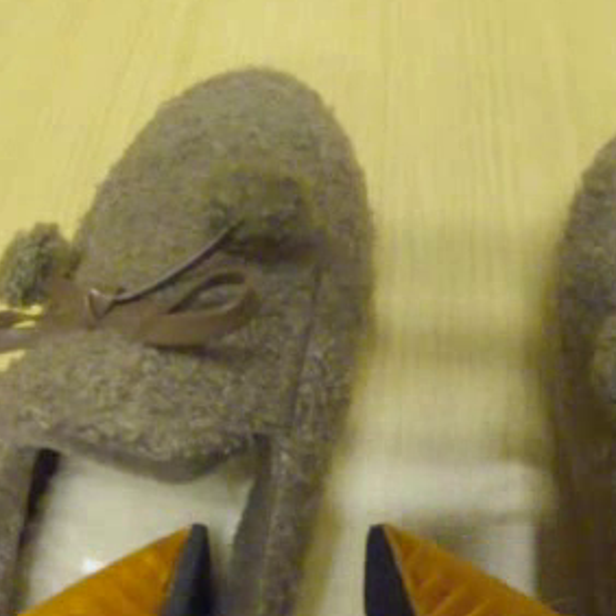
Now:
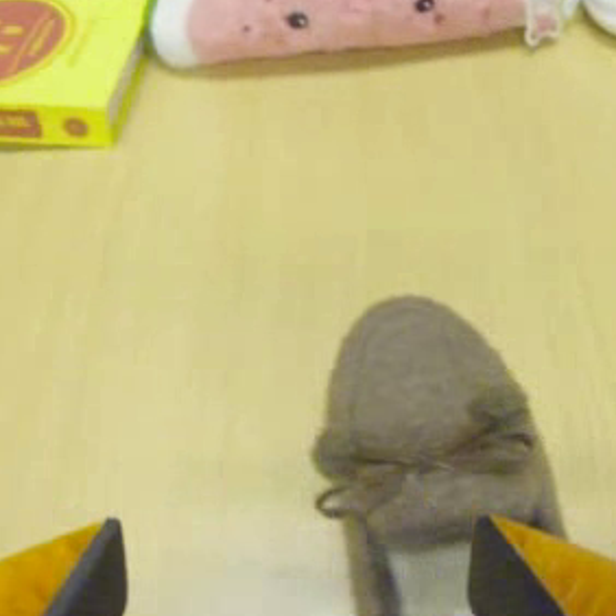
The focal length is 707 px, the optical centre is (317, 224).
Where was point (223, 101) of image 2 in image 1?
out of view
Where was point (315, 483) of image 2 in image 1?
[504, 398]
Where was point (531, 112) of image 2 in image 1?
out of view
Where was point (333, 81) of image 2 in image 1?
out of view
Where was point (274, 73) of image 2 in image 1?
out of view
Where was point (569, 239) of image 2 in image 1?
out of view
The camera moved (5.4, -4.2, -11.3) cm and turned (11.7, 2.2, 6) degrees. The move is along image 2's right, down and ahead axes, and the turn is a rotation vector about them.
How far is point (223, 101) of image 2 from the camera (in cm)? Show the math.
Match in image 1: out of view, so can't triangulate
Depth by eye ≈ 48.9 cm
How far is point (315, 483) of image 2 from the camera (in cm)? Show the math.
Match in image 1: (504, 398)
Lens distortion: too large to triangulate
Depth by eye ≈ 28.9 cm
